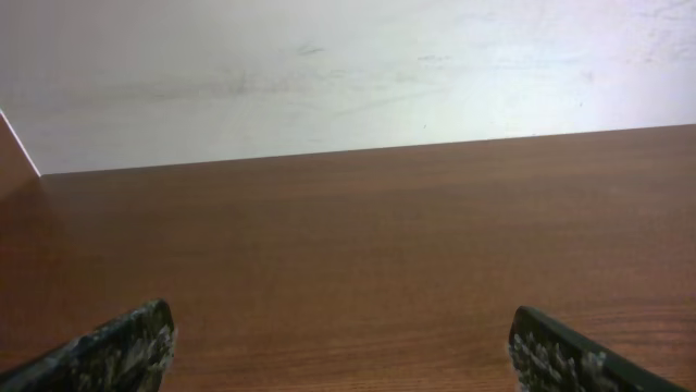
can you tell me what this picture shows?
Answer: it's a close view of a bare, dark brown wood-look surface with a pale, scuffed surface behind it and two dark speckled gripper fingers poking in at the bottom corners.
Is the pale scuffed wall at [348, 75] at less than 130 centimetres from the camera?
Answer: yep
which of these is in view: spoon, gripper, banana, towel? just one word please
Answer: gripper
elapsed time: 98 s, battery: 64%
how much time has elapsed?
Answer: 98 seconds have elapsed.
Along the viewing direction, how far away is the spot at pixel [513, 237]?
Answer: The spot at pixel [513, 237] sits about 38.7 centimetres away.
